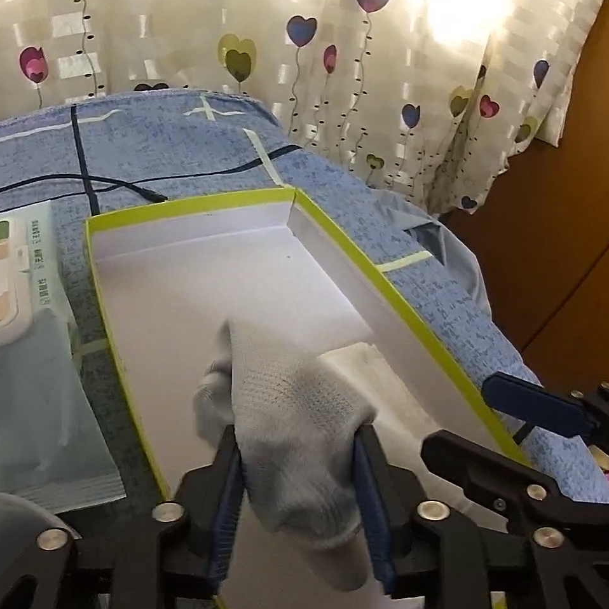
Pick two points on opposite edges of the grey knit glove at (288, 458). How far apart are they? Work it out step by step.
True size: about 4.7 cm
Edge pixels: (248, 503), (354, 386)
Apparent size = sqrt((354 - 248)^2 + (503 - 386)^2) = 158 px
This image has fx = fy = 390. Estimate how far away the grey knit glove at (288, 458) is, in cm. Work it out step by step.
Depth = focal length * true size / apparent size = 390 * 4.7 / 158 = 11.6 cm
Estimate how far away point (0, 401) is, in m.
0.11
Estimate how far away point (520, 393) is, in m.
0.16
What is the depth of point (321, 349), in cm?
22.7
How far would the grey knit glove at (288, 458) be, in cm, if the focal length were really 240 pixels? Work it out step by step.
Depth = focal length * true size / apparent size = 240 * 4.7 / 158 = 7.1 cm
